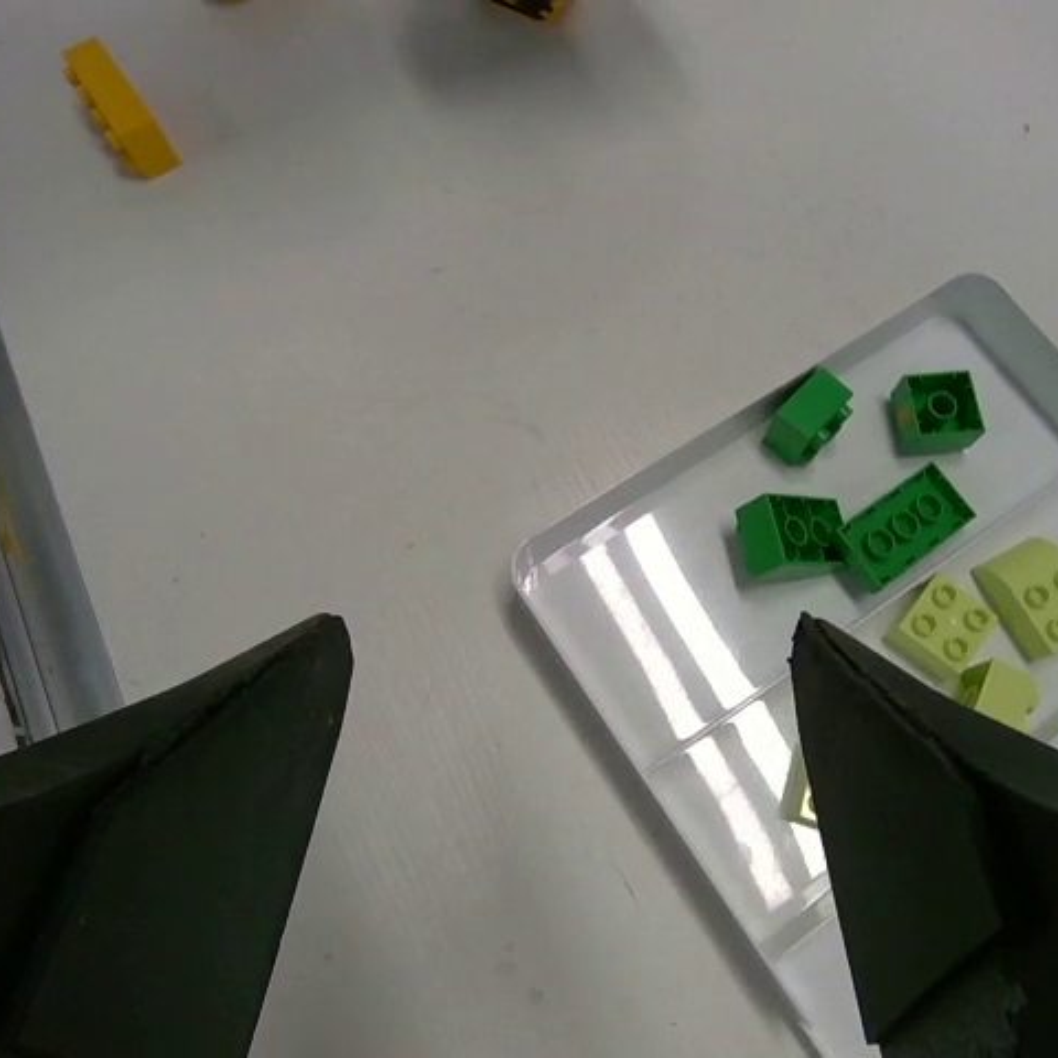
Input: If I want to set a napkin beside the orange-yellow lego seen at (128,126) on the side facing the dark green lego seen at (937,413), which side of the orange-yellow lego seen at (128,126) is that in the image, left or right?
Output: right
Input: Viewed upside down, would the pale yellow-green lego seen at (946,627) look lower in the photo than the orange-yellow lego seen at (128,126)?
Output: no
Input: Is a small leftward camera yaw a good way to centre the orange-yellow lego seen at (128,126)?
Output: yes
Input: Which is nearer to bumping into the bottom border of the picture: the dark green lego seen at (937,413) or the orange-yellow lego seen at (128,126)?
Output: the dark green lego
